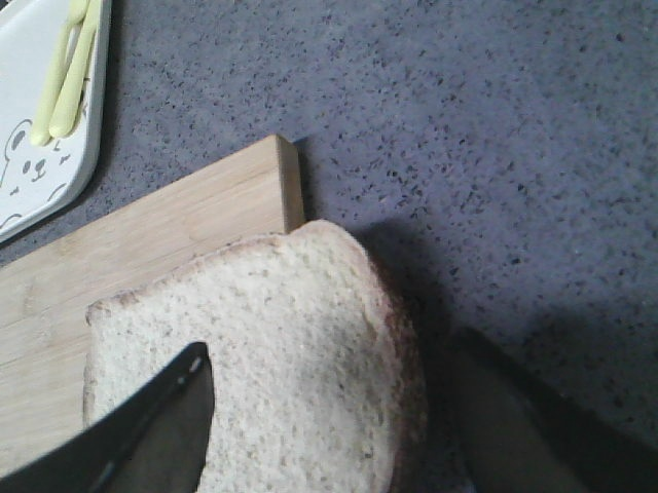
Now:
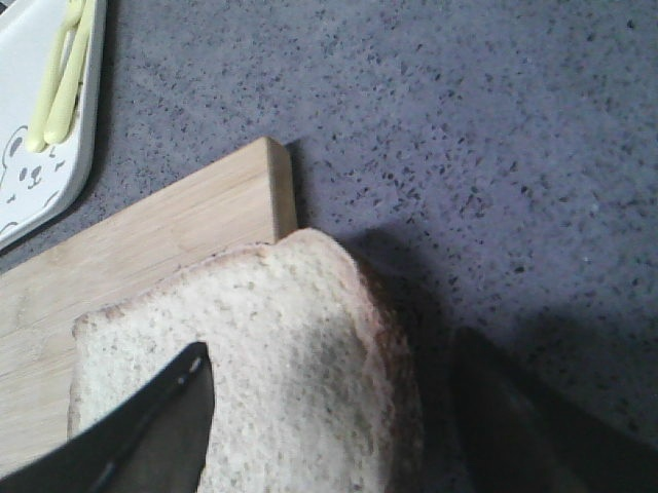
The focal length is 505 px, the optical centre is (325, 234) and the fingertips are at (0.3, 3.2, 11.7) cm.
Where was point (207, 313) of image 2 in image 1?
[222, 299]
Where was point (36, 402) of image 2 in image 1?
[46, 386]
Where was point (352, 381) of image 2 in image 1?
[363, 360]
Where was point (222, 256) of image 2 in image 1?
[237, 245]
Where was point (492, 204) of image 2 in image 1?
[491, 201]
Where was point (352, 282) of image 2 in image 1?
[362, 270]
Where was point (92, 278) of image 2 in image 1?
[102, 268]
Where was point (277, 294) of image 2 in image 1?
[290, 280]
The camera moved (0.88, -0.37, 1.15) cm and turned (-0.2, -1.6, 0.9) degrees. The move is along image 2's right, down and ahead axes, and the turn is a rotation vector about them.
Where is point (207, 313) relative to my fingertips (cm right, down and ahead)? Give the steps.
Same point in image 1: (222, 299)
Lens distortion: small
Without the rotation = (222, 299) rotated by (0.2, 1.6, -0.9) degrees = (238, 298)
Disparity in x = 238 - 207 = 31 px
Pixels from centre = 238 - 325 = -87 px
Depth = (focal length * move right - pixels from centre * move ahead) / disparity = (505 * 0.88 - (-87) * 1.15) / 31 = (444.4 - (-100.05)) / 31 = 544.45 / 31 = 17.6 cm
Right of the camera = (x - centre x) * depth / focal length = (207 - 325) * 17.6 / 505 = -4.1 cm
Down from the camera = (y - centre y) * depth / focal length = (313 - 234) * 17.6 / 505 = 2.8 cm
Offset = (right, down, depth) - fingertips = (-4.1, 2.8, 17.6) - (0.3, 3.2, 11.7) = (-4.4, -0.4, 5.9) cm
Between the fingers? no
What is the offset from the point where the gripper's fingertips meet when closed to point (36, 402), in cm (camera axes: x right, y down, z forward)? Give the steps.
Same point in image 1: (46, 386)
Lens distortion: small
Without the rotation = (46, 386) rotated by (0.2, 1.6, -0.9) degrees = (67, 386)
Disparity in x = 67 - 36 = 31 px
Pixels from centre = 67 - 325 = -258 px
Depth = (focal length * move right - pixels from centre * move ahead) / disparity = (505 * 0.88 - (-258) * 1.15) / 31 = (444.4 - (-296.7)) / 31 = 741.1 / 31 = 23.9 cm
Right of the camera ~ -13.5 cm
Down from the camera ~ 7.8 cm
Offset = (right, down, depth) - fingertips = (-13.5, 7.8, 23.9) - (0.3, 3.2, 11.7) = (-13.8, 4.6, 12.2) cm
Between the fingers? no
